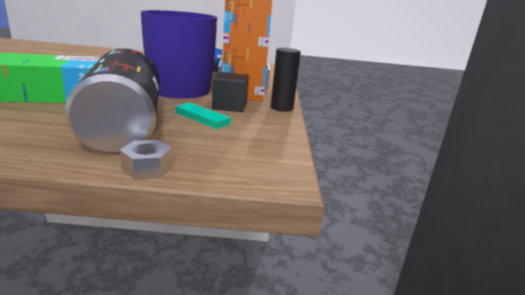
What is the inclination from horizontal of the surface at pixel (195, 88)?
About 82°
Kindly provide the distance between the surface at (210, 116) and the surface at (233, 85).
About 5 cm
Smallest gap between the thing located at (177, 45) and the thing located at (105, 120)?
About 4 cm
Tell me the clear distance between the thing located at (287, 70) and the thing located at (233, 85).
About 3 cm
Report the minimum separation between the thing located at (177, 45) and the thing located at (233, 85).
About 2 cm
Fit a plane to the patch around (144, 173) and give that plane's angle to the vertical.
About 0°
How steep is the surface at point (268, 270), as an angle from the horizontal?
About 0°
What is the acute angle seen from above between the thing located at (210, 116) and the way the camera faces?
About 55°
